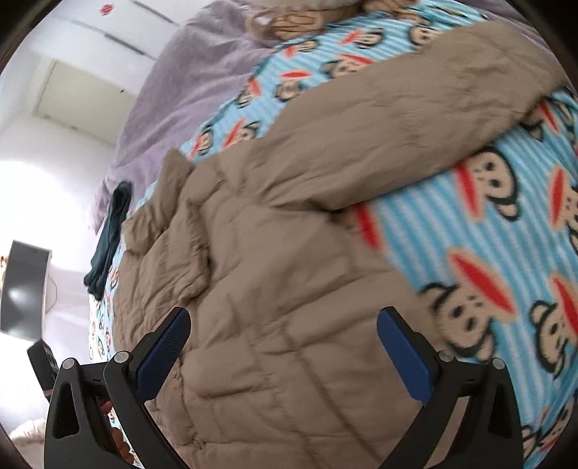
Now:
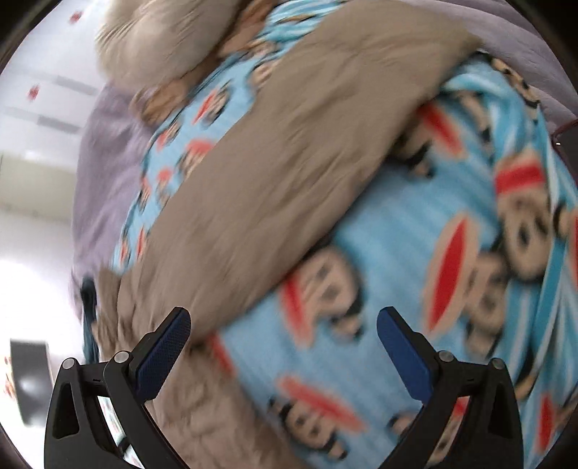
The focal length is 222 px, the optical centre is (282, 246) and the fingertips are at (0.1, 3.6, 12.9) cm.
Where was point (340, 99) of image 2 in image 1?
[498, 72]
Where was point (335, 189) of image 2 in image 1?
[499, 116]
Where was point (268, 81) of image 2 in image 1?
[434, 40]
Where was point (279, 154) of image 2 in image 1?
[457, 82]
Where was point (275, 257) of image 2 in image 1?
[465, 138]
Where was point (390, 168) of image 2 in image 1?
[519, 126]
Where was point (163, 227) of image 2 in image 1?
[309, 103]
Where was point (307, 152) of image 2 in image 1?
[477, 90]
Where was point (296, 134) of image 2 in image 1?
[468, 77]
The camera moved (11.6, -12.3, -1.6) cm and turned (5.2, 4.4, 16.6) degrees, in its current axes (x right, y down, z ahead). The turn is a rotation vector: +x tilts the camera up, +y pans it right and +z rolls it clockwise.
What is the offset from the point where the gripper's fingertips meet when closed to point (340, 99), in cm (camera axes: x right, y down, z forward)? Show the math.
In image 1: (498, 72)
Lens distortion: too large to triangulate
Depth by eye ≈ 13.5 cm
Right of the camera ≈ 4.4 cm
Down from the camera ≈ -11.0 cm
From the fingertips = (right, down, depth) - fingertips = (4.4, -11.0, 13.5) - (0.1, 3.6, 12.9) = (4.3, -14.6, 0.6) cm
If I closed now, would that point be between the fingertips? no
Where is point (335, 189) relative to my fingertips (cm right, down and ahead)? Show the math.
In image 1: (499, 116)
Lens distortion: too large to triangulate
Depth by eye ≈ 14.5 cm
Right of the camera ≈ 3.6 cm
Down from the camera ≈ -3.9 cm
From the fingertips = (right, down, depth) - fingertips = (3.6, -3.9, 14.5) - (0.1, 3.6, 12.9) = (3.5, -7.5, 1.6) cm
If I closed now, would that point be between the fingertips? no
